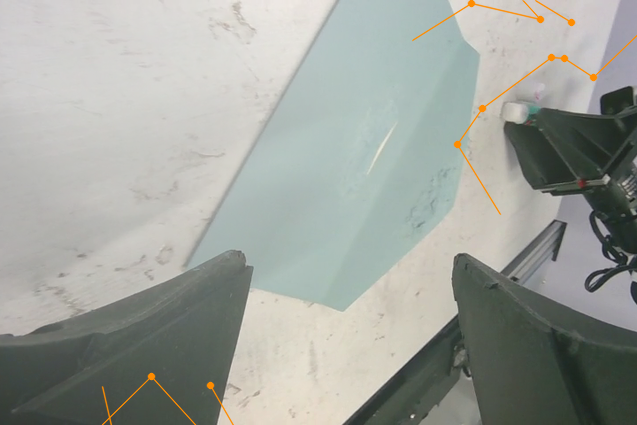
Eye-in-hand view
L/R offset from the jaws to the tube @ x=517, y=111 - Right: 15.5 cm
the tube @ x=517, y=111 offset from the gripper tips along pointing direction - 23.7 cm
